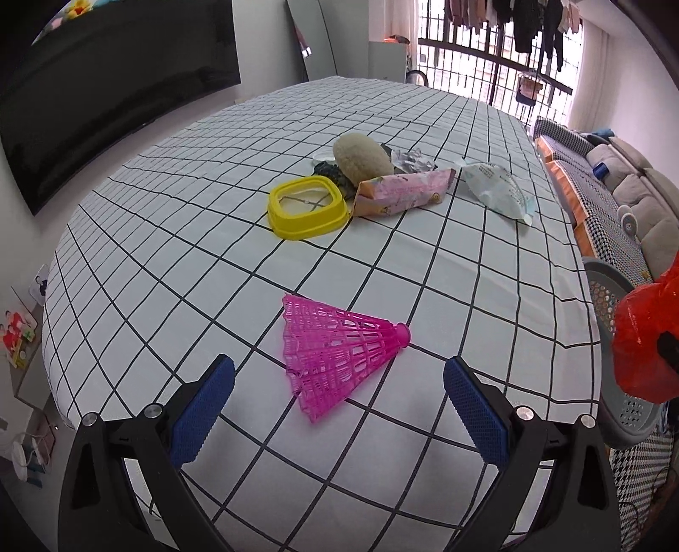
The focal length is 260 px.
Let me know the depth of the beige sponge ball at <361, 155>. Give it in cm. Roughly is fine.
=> About 21 cm
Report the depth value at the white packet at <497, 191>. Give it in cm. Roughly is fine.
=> About 23 cm
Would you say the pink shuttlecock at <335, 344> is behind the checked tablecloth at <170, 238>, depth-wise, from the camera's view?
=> No
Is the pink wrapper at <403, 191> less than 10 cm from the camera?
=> No
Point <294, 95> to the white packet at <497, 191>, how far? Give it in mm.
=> About 684 mm
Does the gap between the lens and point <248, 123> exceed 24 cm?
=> Yes
